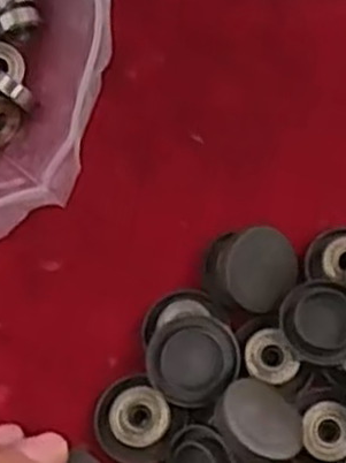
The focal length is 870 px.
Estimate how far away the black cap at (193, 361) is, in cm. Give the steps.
Endpoints: (145, 361), (240, 361)
Real span ≈ 3.5 cm
Span in pixels = 240 - 145 = 95 px
Depth = focal length · real span / span in pixels = 870 · 3.5 / 95 = 32.1 cm
